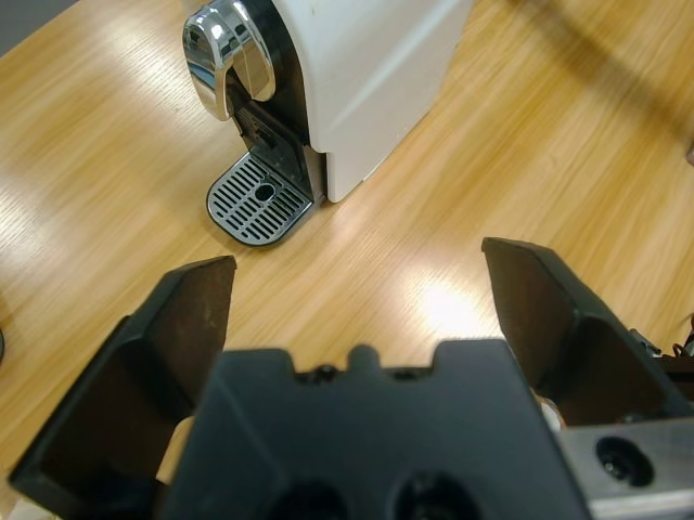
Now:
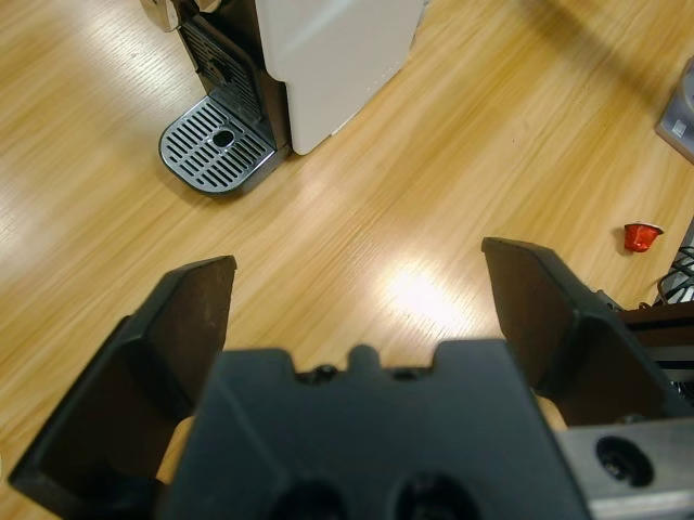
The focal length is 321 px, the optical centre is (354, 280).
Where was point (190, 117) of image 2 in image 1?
[233, 173]
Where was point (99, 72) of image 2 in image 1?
[146, 127]
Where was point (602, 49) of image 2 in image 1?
[630, 77]
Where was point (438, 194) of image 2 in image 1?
[468, 234]
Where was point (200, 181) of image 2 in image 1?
[244, 234]
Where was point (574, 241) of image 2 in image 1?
[606, 277]
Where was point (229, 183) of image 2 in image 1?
[271, 235]
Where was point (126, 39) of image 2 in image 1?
[169, 93]
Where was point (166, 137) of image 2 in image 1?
[212, 193]
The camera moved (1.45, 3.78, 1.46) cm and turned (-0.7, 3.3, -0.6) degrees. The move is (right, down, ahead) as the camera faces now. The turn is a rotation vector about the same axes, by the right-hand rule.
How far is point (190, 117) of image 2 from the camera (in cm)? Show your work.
In image 1: (233, 173)
Lens distortion: small
Corrected for the turn = (233, 173) rotated by (0.7, -3.3, 0.6) degrees = (212, 165)
Shift in y = 165 − 117 = 48 px
Pixels from centre = 165 − 280 = -115 px
Depth = (focal length × move down − pixels from centre × move ahead) ÷ shift = (321 × 3.78 − (-115) × 1.46) ÷ 48 = (1213.38 − (-167.9)) ÷ 48 = 1381.28 ÷ 48 = 28.8 cm
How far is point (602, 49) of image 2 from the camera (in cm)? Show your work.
In image 1: (630, 77)
Lens distortion: too large to triangulate
Depth ≈ 42.5 cm
